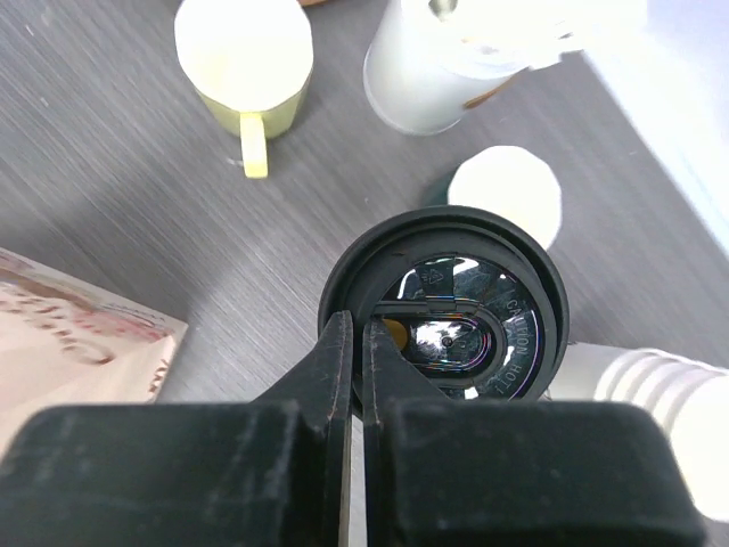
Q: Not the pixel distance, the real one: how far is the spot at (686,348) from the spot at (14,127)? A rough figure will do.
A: 66 cm
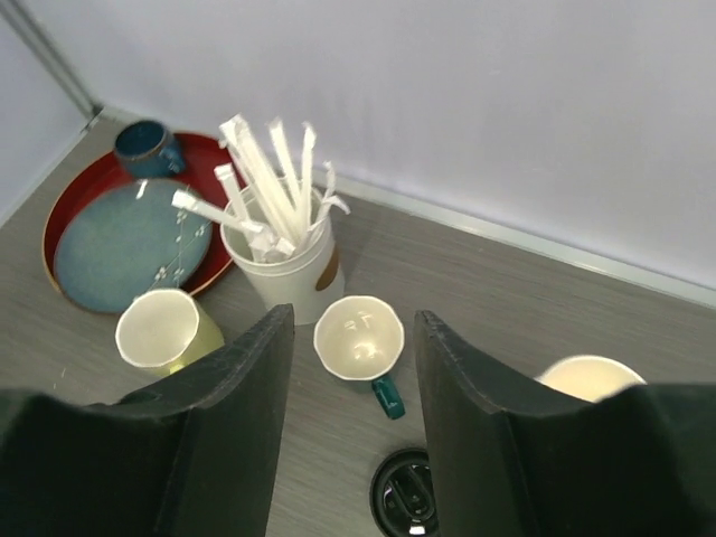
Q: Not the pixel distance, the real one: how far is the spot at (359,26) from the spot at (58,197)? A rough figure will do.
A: 49 cm
